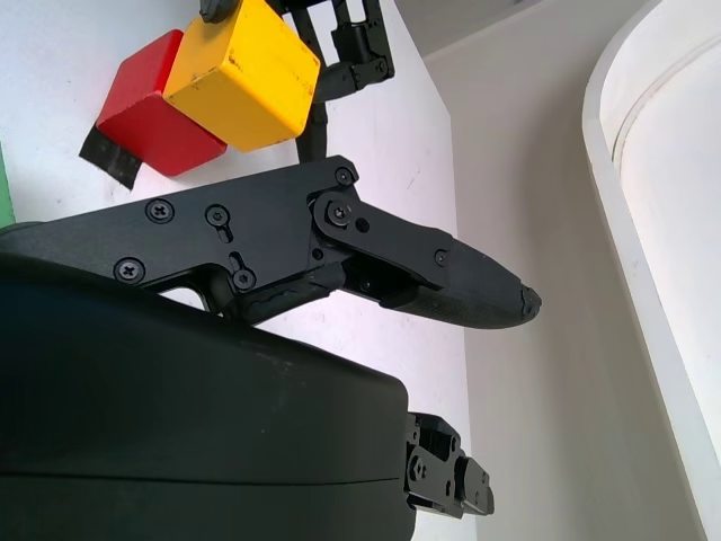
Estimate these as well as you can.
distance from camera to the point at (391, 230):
9.9 centimetres
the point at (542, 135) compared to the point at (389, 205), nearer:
The point at (389, 205)
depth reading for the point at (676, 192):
80.2 centimetres
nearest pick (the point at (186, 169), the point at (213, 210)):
The point at (213, 210)
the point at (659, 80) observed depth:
91.0 centimetres
